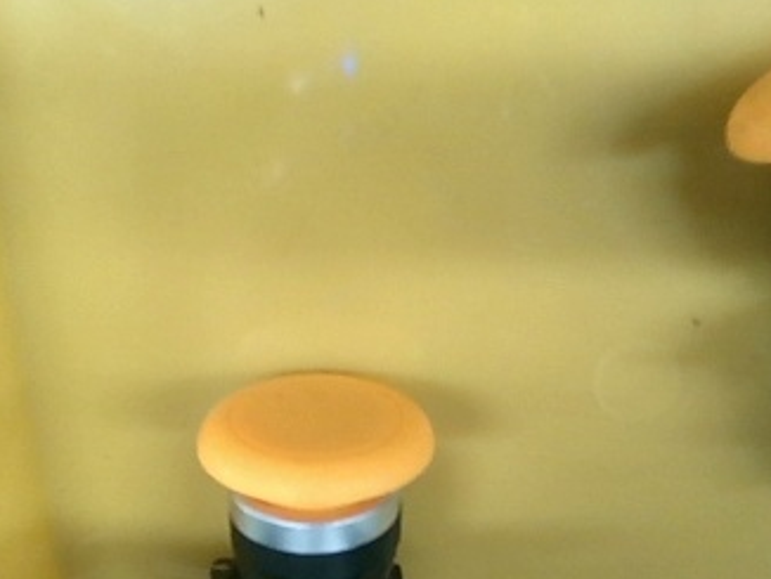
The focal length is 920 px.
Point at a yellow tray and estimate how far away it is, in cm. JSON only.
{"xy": [152, 98], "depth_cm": 16.1}
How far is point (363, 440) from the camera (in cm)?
16.0
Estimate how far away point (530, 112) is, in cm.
16.0
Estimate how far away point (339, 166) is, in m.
0.164
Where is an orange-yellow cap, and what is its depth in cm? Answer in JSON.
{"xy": [308, 445], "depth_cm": 15.8}
